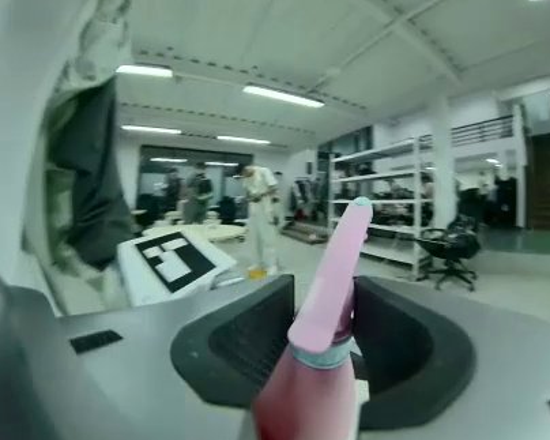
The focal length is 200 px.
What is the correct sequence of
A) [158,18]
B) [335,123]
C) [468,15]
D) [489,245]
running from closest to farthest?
[468,15] → [158,18] → [489,245] → [335,123]

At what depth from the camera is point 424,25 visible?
114.9 cm

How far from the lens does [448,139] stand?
2.084m

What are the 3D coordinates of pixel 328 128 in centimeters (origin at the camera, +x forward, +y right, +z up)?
(440.2, 122.8, 214.7)

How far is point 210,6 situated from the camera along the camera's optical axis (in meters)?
1.370

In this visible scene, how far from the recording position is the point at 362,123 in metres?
3.599

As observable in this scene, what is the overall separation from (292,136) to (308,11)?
3.439 metres

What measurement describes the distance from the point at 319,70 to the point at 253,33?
42.90 inches

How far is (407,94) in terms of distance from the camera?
255.7cm

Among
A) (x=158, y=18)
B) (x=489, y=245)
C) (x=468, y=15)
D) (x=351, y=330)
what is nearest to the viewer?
(x=351, y=330)

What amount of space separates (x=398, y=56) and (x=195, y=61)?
2.790m

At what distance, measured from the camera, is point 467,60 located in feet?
4.624

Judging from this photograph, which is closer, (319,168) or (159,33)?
(159,33)

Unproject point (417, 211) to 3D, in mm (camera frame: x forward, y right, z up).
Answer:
(2307, 1854, 46)

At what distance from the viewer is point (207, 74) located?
2.468m

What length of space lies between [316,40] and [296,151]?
359.1 centimetres

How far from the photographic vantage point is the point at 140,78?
2666 mm

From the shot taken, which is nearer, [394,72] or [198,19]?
[198,19]

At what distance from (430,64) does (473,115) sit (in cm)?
228.9

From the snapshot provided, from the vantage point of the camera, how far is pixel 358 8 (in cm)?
119.9

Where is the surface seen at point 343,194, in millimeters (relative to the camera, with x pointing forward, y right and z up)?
(4050, 1408, 513)

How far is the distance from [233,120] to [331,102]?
7.825ft

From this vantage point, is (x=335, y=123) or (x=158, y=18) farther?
(x=335, y=123)
